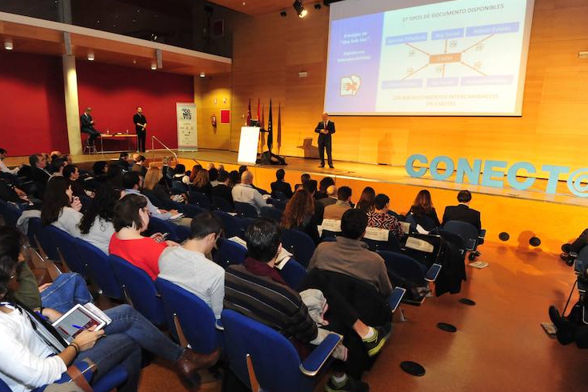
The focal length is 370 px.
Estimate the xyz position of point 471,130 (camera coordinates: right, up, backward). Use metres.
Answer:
(4.48, 1.64, -9.51)

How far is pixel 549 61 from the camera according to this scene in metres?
8.48

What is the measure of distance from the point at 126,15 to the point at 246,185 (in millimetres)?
10150

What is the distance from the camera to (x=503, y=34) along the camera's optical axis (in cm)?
860

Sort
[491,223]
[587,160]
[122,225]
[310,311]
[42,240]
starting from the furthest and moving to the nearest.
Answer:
1. [587,160]
2. [491,223]
3. [42,240]
4. [122,225]
5. [310,311]

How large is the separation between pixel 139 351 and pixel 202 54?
13.2 metres

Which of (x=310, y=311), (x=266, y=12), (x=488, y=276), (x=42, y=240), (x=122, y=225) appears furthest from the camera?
(x=266, y=12)

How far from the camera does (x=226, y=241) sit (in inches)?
128

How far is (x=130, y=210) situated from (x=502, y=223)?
5888mm

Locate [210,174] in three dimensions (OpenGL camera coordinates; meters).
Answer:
(-1.52, 0.38, -6.68)

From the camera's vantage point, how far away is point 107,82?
528 inches

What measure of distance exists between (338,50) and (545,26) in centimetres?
518

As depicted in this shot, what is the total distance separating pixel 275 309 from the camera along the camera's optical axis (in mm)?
1880

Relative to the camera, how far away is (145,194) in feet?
16.6

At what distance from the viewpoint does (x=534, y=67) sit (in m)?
8.63

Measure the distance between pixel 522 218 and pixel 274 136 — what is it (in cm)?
917

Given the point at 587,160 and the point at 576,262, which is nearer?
the point at 576,262

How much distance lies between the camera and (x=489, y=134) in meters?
9.29

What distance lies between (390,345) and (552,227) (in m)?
4.33

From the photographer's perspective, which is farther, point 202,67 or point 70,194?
point 202,67

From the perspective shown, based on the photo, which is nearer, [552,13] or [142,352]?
[142,352]

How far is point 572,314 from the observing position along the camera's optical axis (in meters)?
3.28

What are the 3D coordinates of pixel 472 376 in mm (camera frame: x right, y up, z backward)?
(1291, -1309, -2691)
